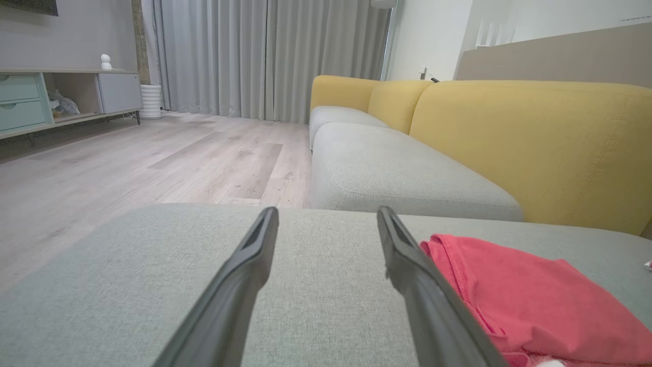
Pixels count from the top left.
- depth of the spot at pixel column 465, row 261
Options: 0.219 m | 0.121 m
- 0.219 m
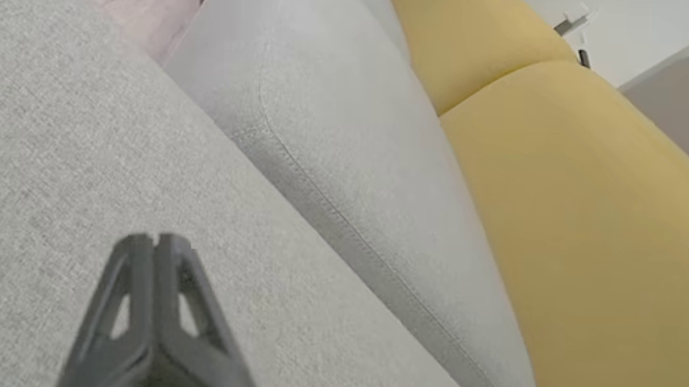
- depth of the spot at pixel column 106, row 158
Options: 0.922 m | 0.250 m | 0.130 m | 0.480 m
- 0.250 m
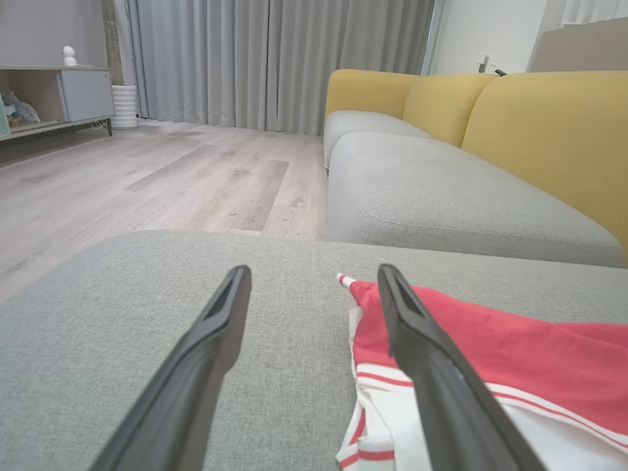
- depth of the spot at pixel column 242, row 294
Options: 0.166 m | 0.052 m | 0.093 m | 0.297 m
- 0.093 m
